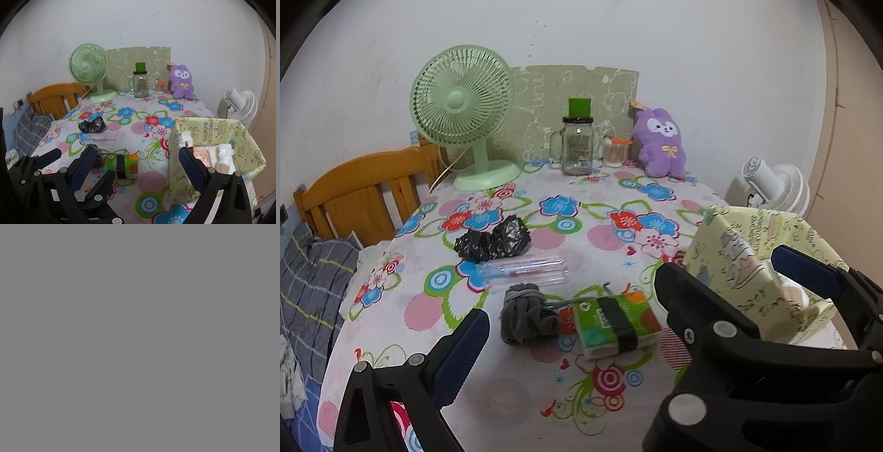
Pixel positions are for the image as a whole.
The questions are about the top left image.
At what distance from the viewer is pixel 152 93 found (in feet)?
2.03

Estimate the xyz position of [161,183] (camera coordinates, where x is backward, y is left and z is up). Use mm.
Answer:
(-187, -51, -137)

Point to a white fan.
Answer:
[241,105]

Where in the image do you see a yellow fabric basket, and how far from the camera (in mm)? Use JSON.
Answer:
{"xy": [215, 127], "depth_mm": 203}

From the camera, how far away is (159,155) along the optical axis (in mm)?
251

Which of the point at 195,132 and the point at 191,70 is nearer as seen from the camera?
the point at 195,132

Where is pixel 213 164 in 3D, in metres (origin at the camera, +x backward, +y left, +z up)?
(-0.175, -0.168, -0.103)

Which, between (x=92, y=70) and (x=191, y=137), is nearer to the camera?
(x=191, y=137)

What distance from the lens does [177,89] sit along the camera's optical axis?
1.707ft

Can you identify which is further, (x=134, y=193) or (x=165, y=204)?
(x=134, y=193)

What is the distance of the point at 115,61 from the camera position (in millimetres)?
595

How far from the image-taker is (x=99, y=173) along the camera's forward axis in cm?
21.3

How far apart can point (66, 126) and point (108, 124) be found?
19.3 centimetres

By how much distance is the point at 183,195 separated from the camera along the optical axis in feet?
0.35

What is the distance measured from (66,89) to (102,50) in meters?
0.50

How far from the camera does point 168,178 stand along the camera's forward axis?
196 mm

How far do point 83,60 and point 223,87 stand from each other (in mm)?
930

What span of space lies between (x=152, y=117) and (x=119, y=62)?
0.44m

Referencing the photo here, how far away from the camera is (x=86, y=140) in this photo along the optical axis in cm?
29.5
